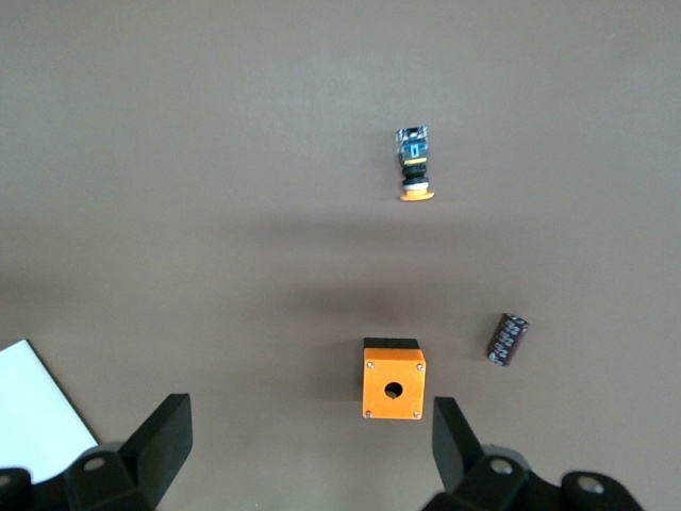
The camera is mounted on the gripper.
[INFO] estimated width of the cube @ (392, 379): 7.3 cm
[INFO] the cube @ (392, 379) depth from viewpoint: 48.7 cm
